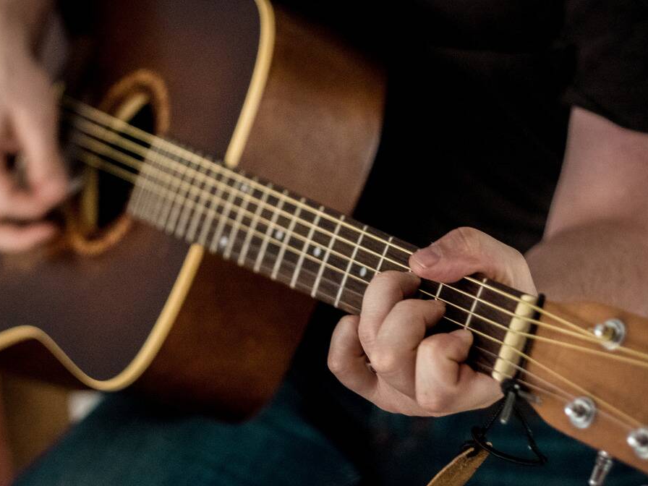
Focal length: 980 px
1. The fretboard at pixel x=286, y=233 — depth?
approximately 77.9 cm
